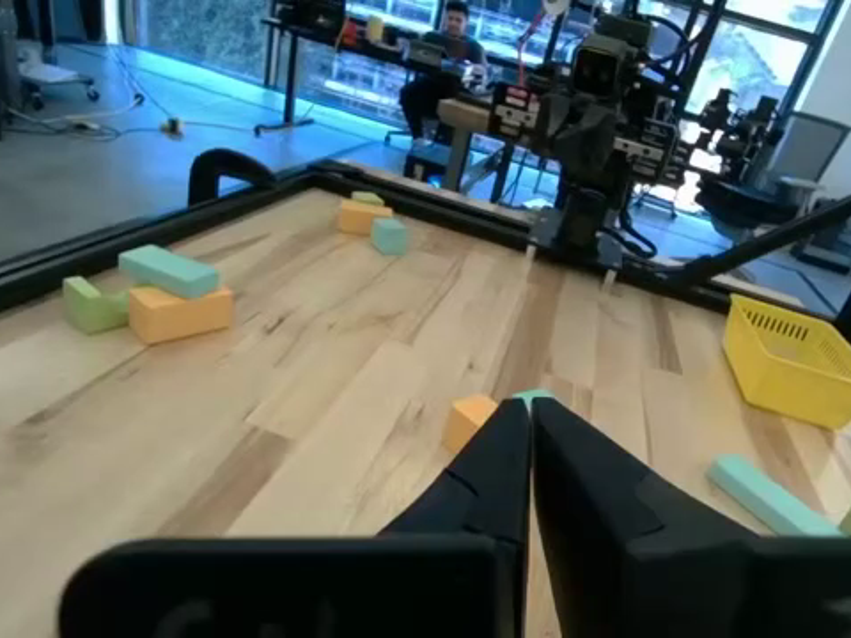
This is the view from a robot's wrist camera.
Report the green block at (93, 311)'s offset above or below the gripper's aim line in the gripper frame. 0.064 metres down
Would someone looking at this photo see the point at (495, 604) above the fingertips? no
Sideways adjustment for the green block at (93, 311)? 0.264 metres left
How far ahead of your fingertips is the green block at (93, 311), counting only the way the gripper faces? ~0.259 metres
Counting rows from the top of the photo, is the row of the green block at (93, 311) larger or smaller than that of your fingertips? smaller
